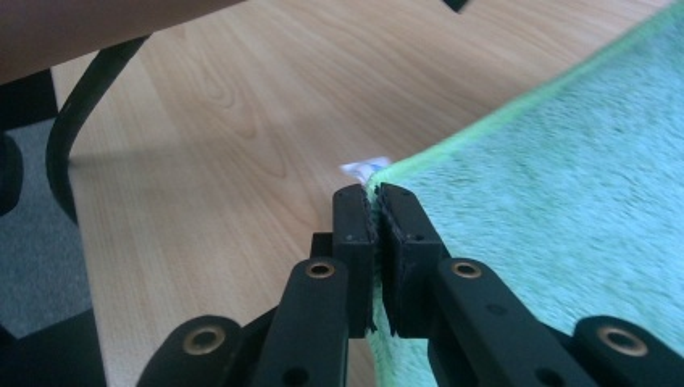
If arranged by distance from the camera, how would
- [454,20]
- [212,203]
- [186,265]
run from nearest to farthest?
1. [186,265]
2. [212,203]
3. [454,20]

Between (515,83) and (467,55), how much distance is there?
43mm

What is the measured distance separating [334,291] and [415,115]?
169 mm

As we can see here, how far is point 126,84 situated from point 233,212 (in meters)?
0.16

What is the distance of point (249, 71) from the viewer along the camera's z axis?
0.841 ft

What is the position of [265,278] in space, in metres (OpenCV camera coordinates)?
(-0.033, 0.037, 0.150)

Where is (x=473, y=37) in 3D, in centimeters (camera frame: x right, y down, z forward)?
(10.2, -12.0, 26.9)

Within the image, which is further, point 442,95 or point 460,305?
point 442,95

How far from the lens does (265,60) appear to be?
265 mm

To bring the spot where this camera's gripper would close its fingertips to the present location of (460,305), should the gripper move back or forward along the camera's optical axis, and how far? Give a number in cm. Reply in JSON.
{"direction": "back", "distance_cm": 5.2}

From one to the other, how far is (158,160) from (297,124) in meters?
0.08

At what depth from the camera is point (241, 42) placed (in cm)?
28.6

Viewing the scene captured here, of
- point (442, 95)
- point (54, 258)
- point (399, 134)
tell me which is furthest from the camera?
point (54, 258)

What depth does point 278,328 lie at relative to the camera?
0.06 m

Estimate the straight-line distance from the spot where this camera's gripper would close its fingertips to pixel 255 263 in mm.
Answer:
68

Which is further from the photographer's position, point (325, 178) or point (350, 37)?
point (350, 37)

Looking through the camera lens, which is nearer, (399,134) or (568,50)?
(399,134)

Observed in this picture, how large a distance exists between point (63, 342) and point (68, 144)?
0.426 ft

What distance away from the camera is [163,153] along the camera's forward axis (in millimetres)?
204

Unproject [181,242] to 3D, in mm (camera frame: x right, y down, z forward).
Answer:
(-75, 23, 164)

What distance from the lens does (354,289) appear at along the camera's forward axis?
3.09 inches

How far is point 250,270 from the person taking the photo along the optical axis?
0.503 feet

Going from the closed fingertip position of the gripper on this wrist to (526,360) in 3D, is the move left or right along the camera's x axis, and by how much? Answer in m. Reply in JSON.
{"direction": "right", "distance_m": 0.017}

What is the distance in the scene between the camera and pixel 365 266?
0.255ft

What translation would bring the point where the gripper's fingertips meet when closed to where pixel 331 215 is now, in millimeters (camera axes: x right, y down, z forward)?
(-14, 4, 57)

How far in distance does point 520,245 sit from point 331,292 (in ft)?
0.38

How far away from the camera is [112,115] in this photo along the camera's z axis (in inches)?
9.14
